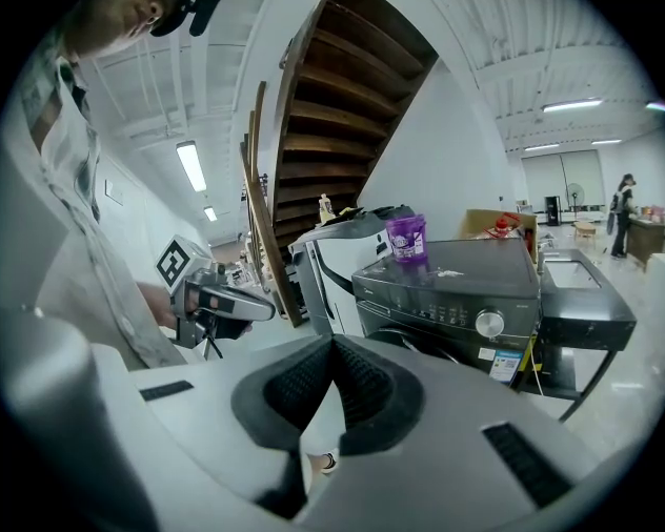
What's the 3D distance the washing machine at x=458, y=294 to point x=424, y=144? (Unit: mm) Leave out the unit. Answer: 1839
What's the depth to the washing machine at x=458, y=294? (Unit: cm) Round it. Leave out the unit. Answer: 33
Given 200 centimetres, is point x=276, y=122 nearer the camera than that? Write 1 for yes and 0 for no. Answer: 1
